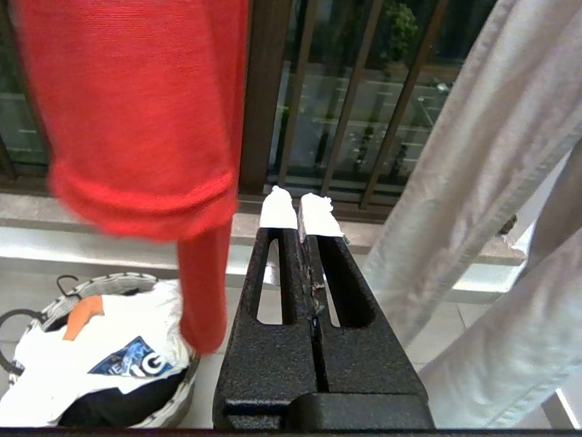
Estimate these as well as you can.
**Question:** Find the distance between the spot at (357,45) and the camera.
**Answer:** It's roughly 91.5 centimetres from the lens.

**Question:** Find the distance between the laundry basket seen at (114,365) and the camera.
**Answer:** It's roughly 75.1 centimetres from the lens.

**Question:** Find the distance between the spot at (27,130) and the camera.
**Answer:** It's roughly 106.3 centimetres from the lens.

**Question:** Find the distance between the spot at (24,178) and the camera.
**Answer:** It's roughly 115.4 centimetres from the lens.

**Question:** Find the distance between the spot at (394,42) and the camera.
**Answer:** It's roughly 91.3 centimetres from the lens.

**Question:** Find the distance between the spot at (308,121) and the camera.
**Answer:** It's roughly 104.7 centimetres from the lens.

